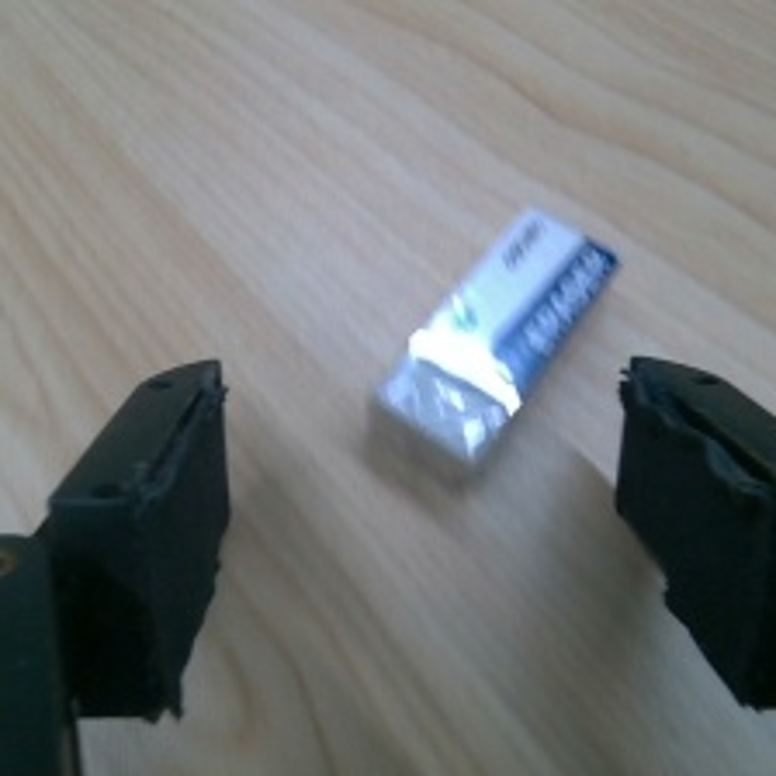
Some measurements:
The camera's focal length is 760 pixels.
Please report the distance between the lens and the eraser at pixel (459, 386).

about 4.1 in

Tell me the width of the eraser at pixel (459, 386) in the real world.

about 0.7 in

